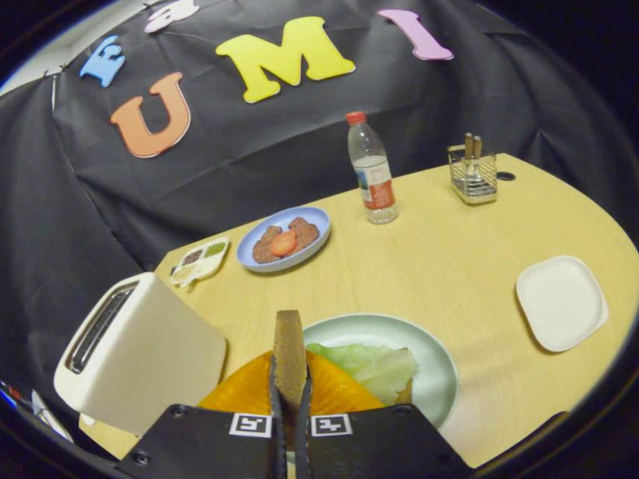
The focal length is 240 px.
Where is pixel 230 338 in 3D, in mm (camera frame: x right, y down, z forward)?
(-130, 170, 310)

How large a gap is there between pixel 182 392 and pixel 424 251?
0.396 m

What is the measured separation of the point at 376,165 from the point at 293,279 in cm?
26.6

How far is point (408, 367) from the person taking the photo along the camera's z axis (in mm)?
179

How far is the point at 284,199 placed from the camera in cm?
75.7

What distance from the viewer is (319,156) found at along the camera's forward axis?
68.5 centimetres

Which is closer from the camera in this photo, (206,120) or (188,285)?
(188,285)

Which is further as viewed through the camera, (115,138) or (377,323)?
(115,138)

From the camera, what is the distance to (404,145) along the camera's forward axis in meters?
0.665

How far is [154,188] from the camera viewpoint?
26.63 inches

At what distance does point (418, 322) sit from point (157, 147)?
0.893m

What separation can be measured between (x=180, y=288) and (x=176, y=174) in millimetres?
458

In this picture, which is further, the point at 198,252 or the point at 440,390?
the point at 198,252

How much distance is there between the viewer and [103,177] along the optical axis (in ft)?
1.937

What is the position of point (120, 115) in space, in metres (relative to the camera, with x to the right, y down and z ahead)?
(-0.708, -0.545, 0.508)

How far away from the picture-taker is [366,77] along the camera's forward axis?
1.777 ft

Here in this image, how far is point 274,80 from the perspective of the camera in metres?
0.550
